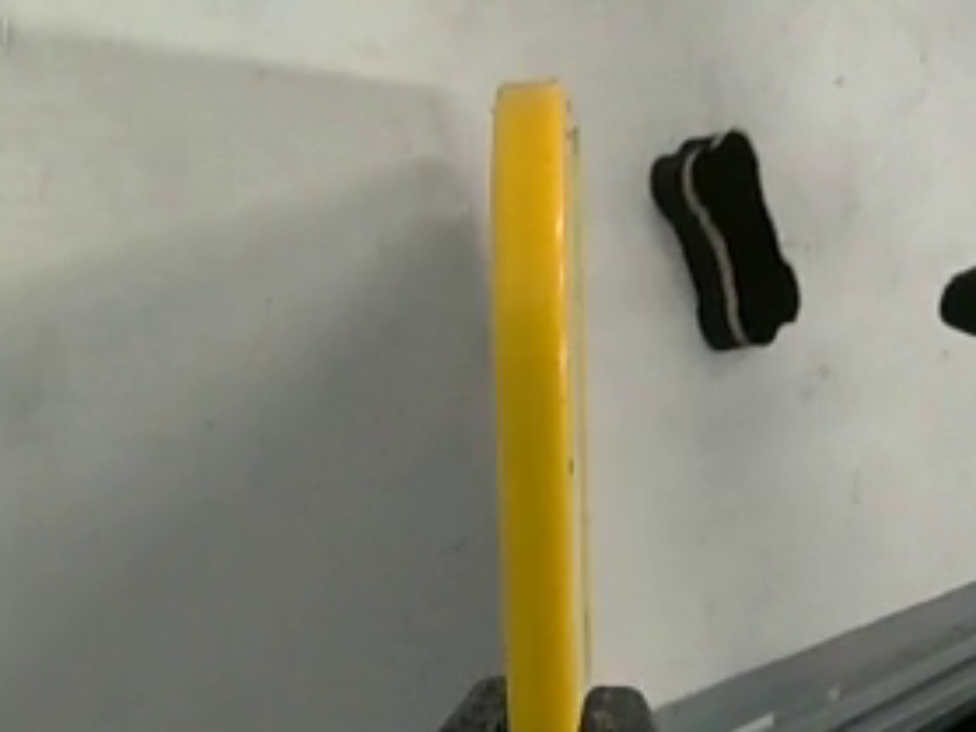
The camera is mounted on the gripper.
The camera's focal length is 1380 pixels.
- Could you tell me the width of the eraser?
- About 0.034 metres.
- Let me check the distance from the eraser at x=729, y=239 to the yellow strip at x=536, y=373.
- About 0.372 metres.
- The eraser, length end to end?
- About 0.073 metres.
